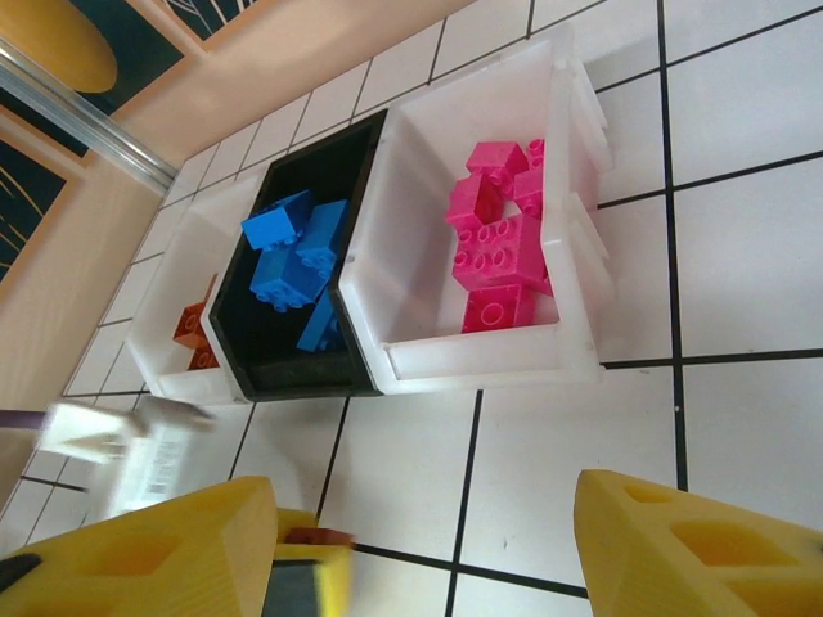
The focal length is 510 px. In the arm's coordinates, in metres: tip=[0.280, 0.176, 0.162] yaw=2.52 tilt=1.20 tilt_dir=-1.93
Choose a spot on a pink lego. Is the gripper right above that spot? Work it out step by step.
Pink lego: pixel (502, 307)
Going straight down, the gripper lands at: (649, 603)
Gap right in the picture ≈ -0.028 m
Gap up in the picture ≈ 0.136 m
Picture right, in the arm's axes = (cos(yaw), sin(yaw)) = (cos(2.52), sin(2.52)) = (-0.813, 0.582)
Picture up, in the arm's axes = (-sin(yaw), cos(yaw)) = (-0.582, -0.813)
Move = gap right · picture right + gap up · picture up = -0.028 · (-0.813, 0.582) + 0.136 · (-0.582, -0.813) = (-0.056, -0.127) m
Target = tip + move = (0.280, 0.176) + (-0.056, -0.127) = (0.224, 0.049) m
Length of the move = √((-0.056)² + (-0.127)²) = 0.139 m
Lined up (within 0.02 m)? 0.139 ≥ 0.02, so no
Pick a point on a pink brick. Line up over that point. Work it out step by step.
Pink brick: pixel (495, 160)
Going straight down, the gripper lands at: (649, 603)
Gap right in the picture ≈ -0.012 m
Gap up in the picture ≈ 0.236 m
Picture right, in the arm's axes = (cos(yaw), sin(yaw)) = (cos(2.52), sin(2.52)) = (-0.813, 0.582)
Picture up, in the arm's axes = (-sin(yaw), cos(yaw)) = (-0.582, -0.813)
Move = gap right · picture right + gap up · picture up = -0.012 · (-0.813, 0.582) + 0.236 · (-0.582, -0.813) = (-0.128, -0.199) m
Target = tip + move = (0.280, 0.176) + (-0.128, -0.199) = (0.152, -0.023) m
Length of the move = √((-0.128)² + (-0.199)²) = 0.237 m
Lined up already (within 0.02 m)? 0.237 ≥ 0.02, so no
